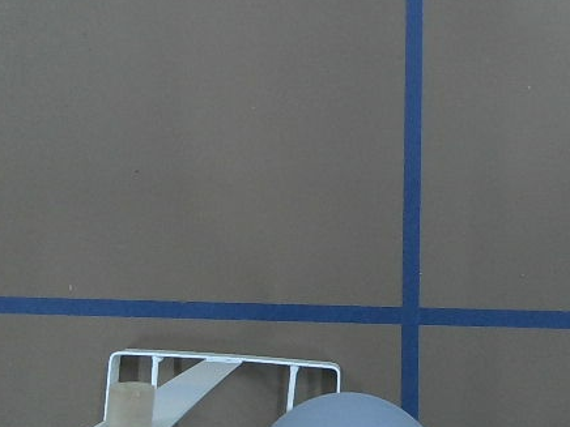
**What's the z-distance of pixel <544, 16> from the camera? Report lengths in cm.**
Looks like 35.6 cm.

**Is pixel <430, 346> more distant from the camera than 10 cm?**
yes

**Depth reading at pixel <88, 200>? Report lengths in cm.**
Looks like 37.5 cm.

**distance from camera to pixel <398, 217>? Report lengths in cm.**
I'd estimate 35.4 cm.

**What's the distance to pixel <493, 227> from the camera position? Report lengths in cm.**
I'd estimate 34.7 cm.

**What is the depth value of pixel <207, 84>? Report lengths in cm.**
Roughly 37.4 cm from the viewpoint.

**From the camera, how far is pixel <558, 55>? Report lengths in cm.**
Roughly 35.3 cm.

**Estimate the real-world distance between pixel <493, 227> and pixel <558, 55>. Report lengths in cm.**
Straight line: 11.0 cm.

